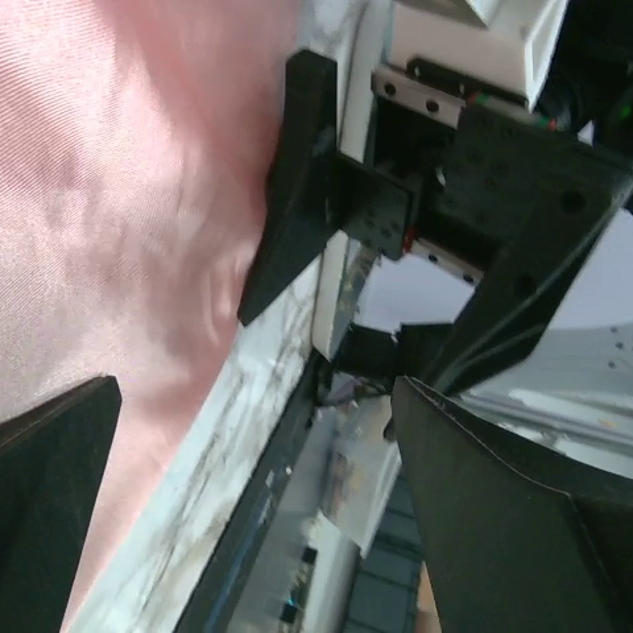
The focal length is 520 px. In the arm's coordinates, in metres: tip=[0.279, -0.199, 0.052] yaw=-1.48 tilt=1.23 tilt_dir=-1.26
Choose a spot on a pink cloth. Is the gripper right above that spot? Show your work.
Pink cloth: at (56, 158)
Spot straight below the gripper: (122, 355)
Gap right in the picture ≈ -0.008 m
Gap up in the picture ≈ 0.066 m
Picture right, in the arm's axes = (cos(yaw), sin(yaw)) = (cos(-1.48), sin(-1.48)) = (0.091, -0.996)
Picture up, in the arm's axes = (-sin(yaw), cos(yaw)) = (0.996, 0.091)
Move = gap right × picture right + gap up × picture up = -0.008 × (0.091, -0.996) + 0.066 × (0.996, 0.091) = (0.065, 0.014) m
Goal = tip + move = (0.279, -0.199) + (0.065, 0.014) = (0.344, -0.185) m
Length of the move = √(0.065² + 0.014²) = 0.066 m
Lined up (within 0.02 m)? 0.066 ≥ 0.02, so no
